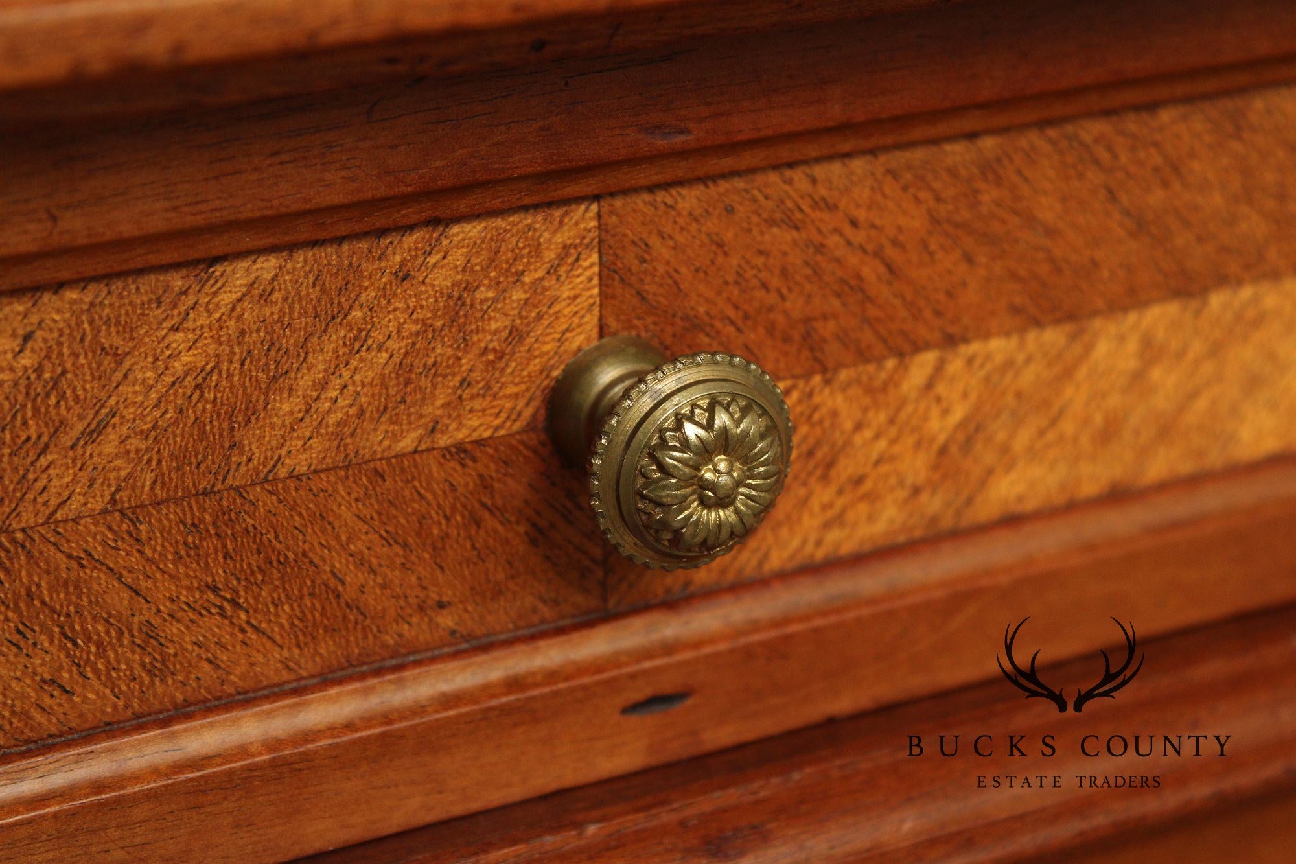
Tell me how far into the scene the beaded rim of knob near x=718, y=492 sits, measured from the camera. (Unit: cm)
It's about 20.8cm away.
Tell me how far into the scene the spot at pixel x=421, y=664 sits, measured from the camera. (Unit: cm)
It's about 22.8cm away.
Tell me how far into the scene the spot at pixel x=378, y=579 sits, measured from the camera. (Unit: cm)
It's about 22.3cm away.
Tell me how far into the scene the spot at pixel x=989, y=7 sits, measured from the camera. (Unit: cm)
It's about 22.0cm away.
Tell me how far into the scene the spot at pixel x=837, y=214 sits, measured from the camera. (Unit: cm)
It's about 22.7cm away.
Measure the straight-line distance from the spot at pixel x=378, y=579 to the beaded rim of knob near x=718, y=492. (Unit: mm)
Somewhere around 43mm.
